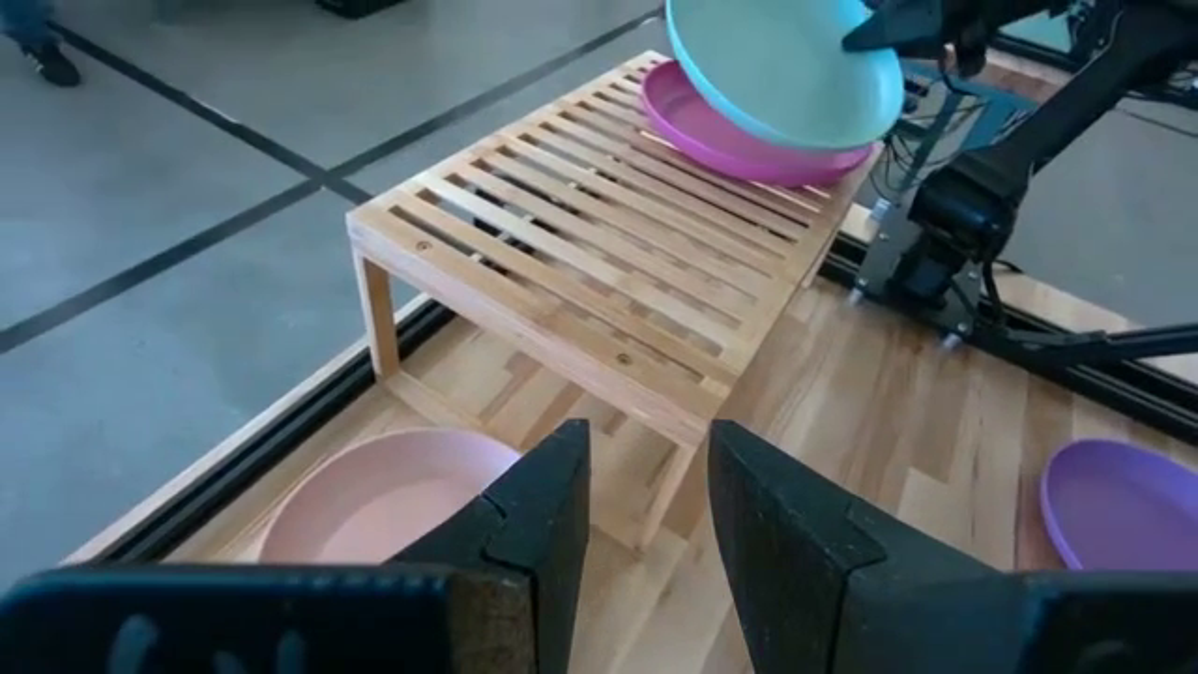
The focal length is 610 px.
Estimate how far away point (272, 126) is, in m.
2.274
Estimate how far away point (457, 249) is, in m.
0.373
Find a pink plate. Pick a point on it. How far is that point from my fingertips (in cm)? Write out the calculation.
Where the fingertips would meet: at (658, 448), depth ~ 11.0 cm
Pink plate: at (704, 137), depth ~ 48.1 cm
Forward = object depth - fingertip depth = 48.1 - 11.0 = 37.1 cm
Right of the fingertips ~ 7.1 cm
Down from the fingertips ~ -18.2 cm
Distance = sqrt(forward**2 + right**2 + down**2) = sqrt(37.1**2 + 7.1**2 + (-18.2)**2) = 41.9 cm
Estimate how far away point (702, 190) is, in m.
0.450
